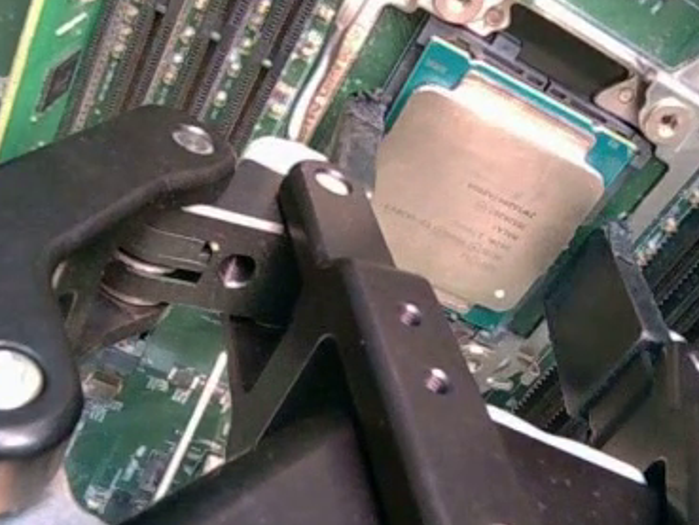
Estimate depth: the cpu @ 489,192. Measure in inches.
5.7 in

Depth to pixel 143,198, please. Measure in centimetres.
9.1 cm

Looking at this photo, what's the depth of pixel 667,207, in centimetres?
15.2 cm

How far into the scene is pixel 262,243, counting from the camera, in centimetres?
10.5 cm

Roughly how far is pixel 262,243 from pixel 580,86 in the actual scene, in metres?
0.072 m

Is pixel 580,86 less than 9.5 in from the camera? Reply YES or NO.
YES

